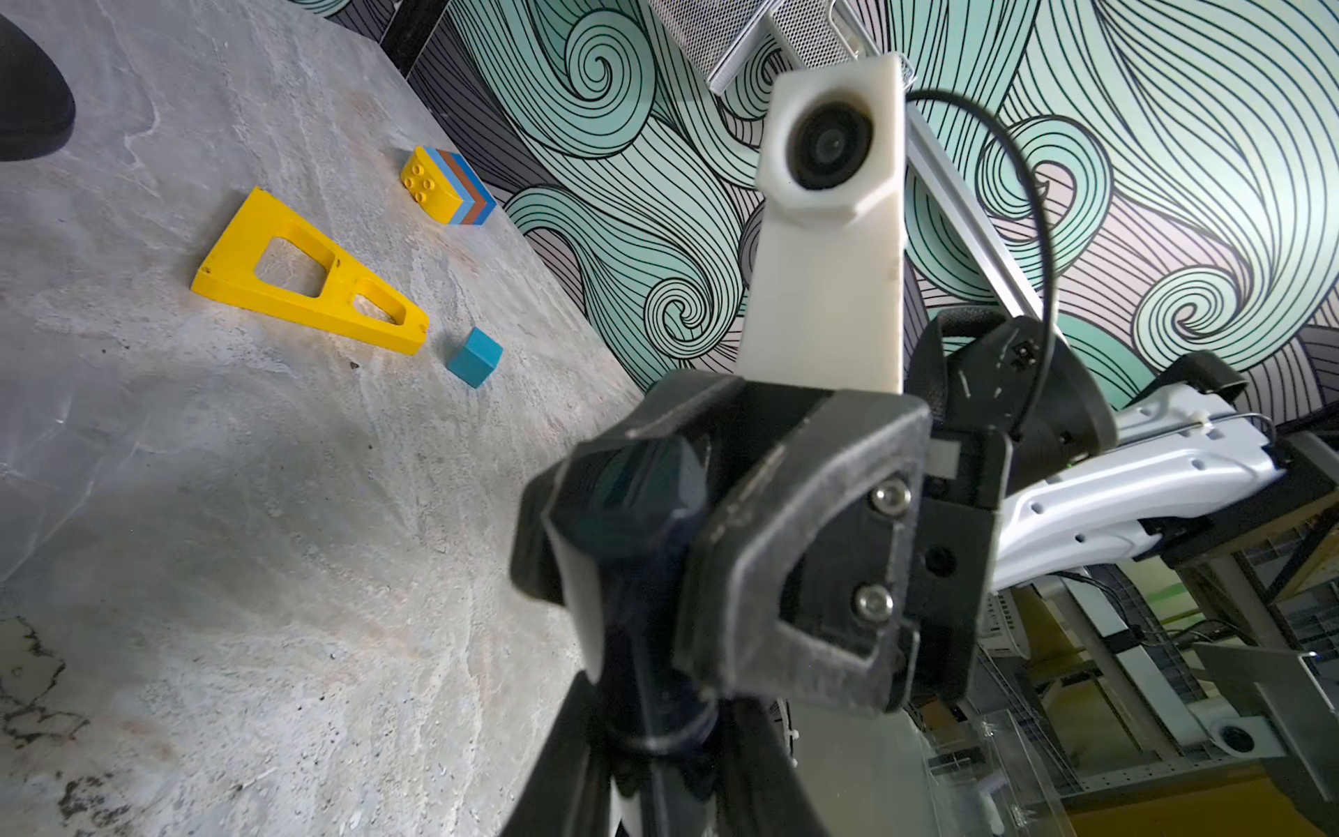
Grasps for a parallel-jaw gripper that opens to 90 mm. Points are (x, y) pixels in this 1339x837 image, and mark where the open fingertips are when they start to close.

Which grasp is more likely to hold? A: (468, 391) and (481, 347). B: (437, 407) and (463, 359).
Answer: A

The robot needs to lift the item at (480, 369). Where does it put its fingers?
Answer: [[442, 344], [495, 382]]

